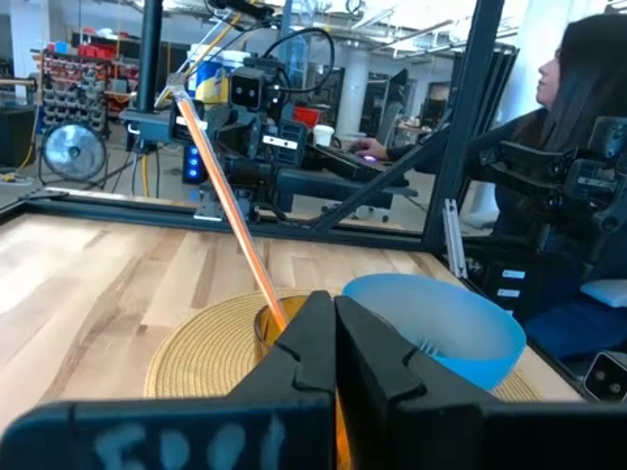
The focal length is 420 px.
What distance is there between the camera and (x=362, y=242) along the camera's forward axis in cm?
77.2

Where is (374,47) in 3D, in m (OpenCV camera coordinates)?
(0.571, -1.769, 4.016)

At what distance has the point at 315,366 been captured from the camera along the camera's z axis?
0.223 feet

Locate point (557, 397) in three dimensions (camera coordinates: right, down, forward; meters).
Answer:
(0.250, 0.167, 0.438)

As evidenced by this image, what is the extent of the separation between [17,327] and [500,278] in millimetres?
863

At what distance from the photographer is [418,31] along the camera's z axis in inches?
156.07

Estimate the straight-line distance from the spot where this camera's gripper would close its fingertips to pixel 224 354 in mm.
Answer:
342

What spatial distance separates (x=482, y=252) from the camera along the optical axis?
2.921ft

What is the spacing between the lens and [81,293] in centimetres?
49.4

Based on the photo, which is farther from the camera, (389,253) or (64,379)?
(389,253)

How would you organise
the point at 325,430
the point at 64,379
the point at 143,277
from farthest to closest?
the point at 143,277 → the point at 64,379 → the point at 325,430

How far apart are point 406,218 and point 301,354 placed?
926 mm

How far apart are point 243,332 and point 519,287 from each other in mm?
701

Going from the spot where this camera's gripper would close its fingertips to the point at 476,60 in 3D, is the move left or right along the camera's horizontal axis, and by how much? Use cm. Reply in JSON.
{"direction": "right", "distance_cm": 27.3}

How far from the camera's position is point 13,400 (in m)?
0.333

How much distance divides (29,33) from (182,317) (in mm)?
4697

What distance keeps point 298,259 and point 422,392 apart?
24.20 inches

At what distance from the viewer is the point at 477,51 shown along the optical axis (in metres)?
0.732

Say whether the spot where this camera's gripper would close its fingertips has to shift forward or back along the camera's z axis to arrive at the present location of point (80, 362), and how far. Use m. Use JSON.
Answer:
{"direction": "forward", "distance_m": 0.274}

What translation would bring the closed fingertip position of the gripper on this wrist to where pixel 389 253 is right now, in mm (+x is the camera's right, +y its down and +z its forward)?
(127, 13, 639)

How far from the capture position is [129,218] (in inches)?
28.99

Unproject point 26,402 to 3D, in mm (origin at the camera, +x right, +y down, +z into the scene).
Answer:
(-233, 137, 331)

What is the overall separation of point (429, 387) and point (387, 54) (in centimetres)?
441.2

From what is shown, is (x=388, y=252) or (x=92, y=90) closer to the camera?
(x=388, y=252)

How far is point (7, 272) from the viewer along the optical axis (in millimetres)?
515

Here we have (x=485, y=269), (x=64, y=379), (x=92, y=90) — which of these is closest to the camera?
(x=64, y=379)

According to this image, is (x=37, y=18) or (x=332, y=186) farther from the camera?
(x=37, y=18)
